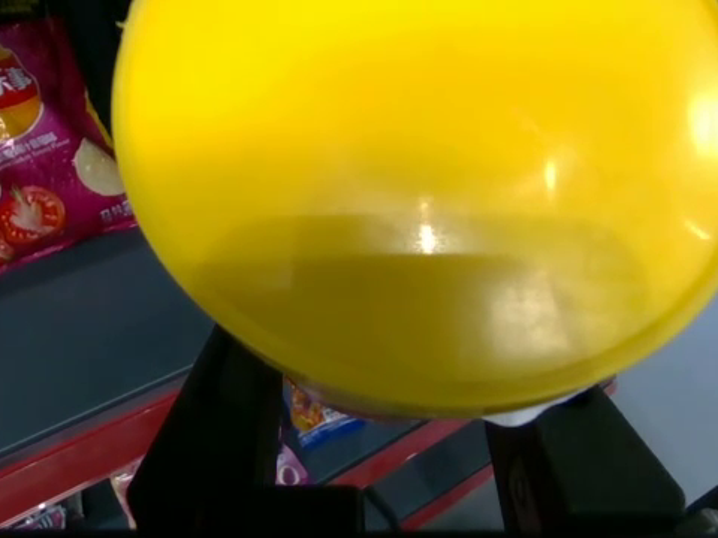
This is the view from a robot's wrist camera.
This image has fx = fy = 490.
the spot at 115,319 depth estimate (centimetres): 35.5
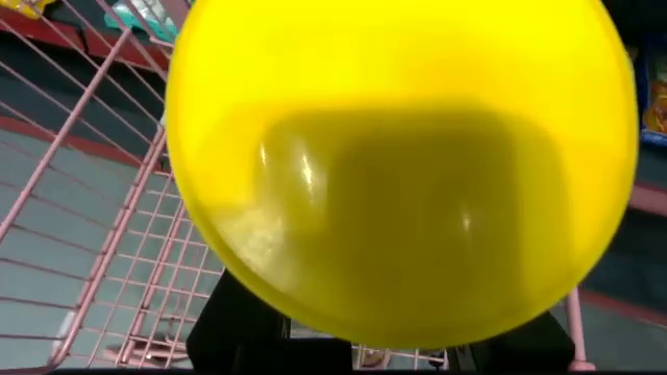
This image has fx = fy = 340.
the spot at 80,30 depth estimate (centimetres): 57.4
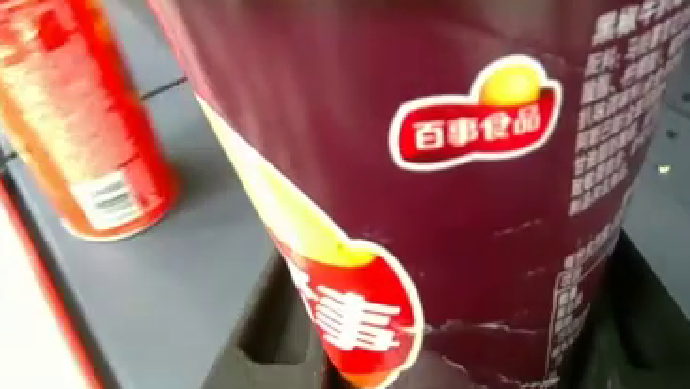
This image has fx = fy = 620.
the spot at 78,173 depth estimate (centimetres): 32.0
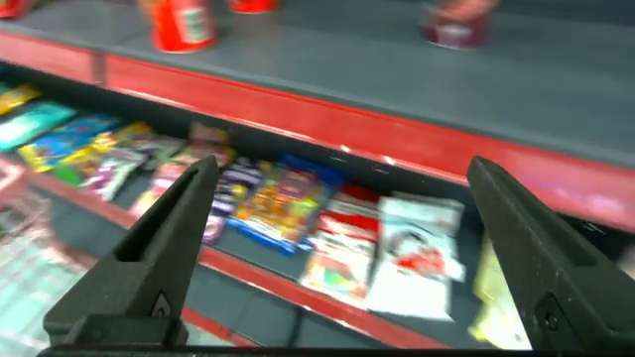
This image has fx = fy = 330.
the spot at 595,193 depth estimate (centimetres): 23.0
